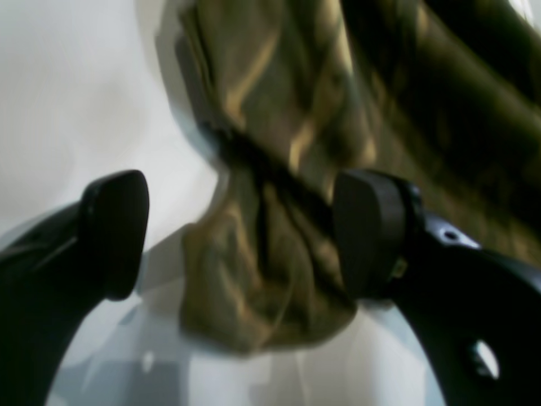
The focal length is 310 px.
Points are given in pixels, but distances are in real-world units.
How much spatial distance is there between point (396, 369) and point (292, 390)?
8.9cm

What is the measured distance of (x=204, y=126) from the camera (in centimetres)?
16.2

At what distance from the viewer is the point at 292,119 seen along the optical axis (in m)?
0.158

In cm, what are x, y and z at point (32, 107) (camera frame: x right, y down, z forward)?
(-9.7, -3.9, 11.8)

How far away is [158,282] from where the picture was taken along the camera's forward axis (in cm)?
13.4

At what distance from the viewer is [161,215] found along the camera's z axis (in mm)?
140

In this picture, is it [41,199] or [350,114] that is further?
[350,114]

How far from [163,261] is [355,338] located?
13.3 cm

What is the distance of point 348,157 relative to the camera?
162 millimetres

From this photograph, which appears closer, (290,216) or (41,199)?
(41,199)

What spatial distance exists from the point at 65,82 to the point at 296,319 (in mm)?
159

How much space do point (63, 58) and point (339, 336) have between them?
0.678 ft

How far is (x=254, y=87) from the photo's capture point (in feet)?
0.495

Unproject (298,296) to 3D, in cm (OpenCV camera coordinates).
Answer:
(1.5, 4.9, 16.3)

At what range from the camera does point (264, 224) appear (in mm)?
164

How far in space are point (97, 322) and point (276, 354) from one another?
0.298ft

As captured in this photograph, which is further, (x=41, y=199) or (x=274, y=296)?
(x=274, y=296)

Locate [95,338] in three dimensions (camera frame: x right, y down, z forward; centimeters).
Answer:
(-7.0, 5.4, 11.6)

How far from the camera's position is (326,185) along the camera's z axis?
0.162 meters

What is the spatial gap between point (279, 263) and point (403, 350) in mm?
129

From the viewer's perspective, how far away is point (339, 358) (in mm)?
186
